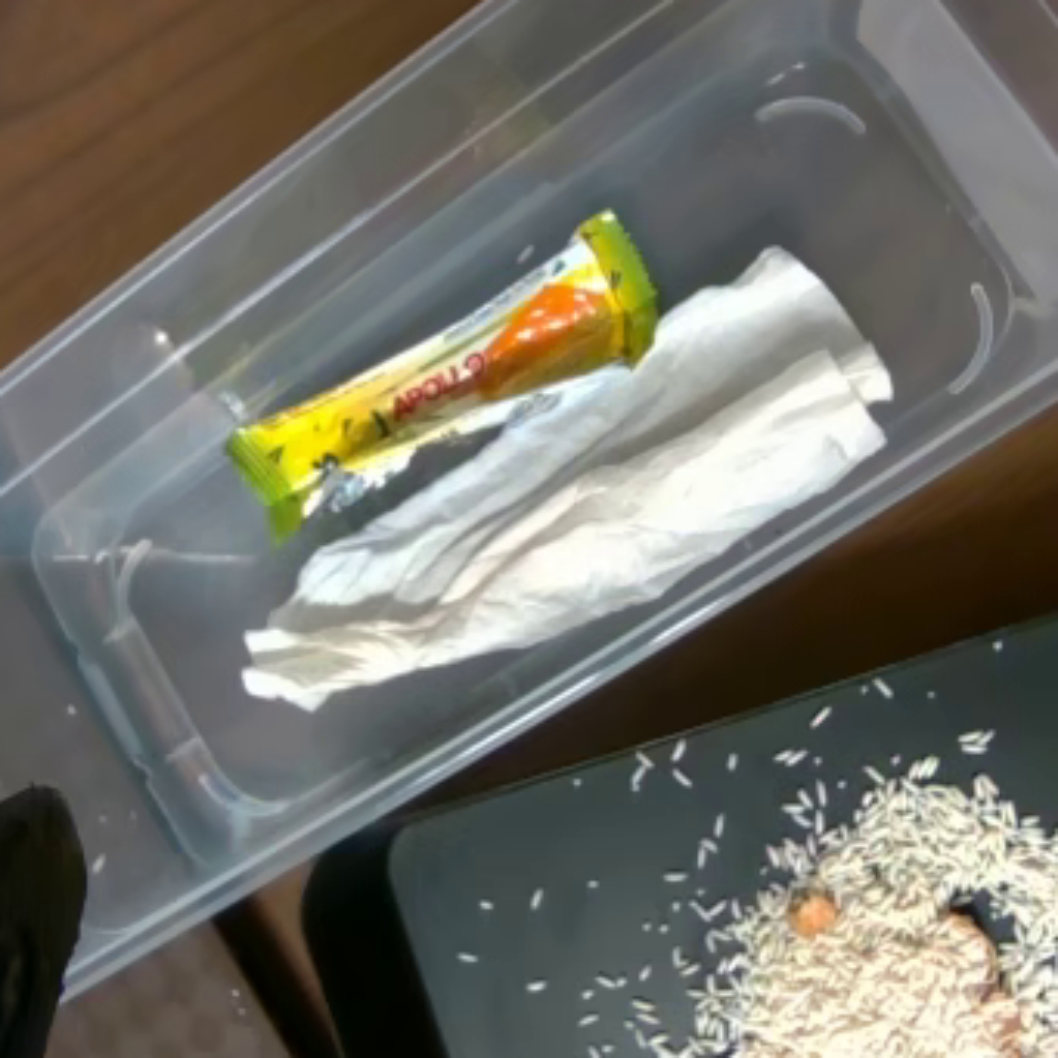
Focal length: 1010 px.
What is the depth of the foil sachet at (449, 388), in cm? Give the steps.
Actual size ~ 13.3 cm
Opposite edges: (261, 501), (647, 270)
Size in the image = sqrt((647 - 261)**2 + (501 - 270)**2) = 450 px
Distance = focal length * actual size / size in the image = 1010 * 13.3 / 450 = 29.9 cm
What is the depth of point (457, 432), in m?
0.29
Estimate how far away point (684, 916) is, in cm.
29.9
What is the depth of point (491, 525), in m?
0.30
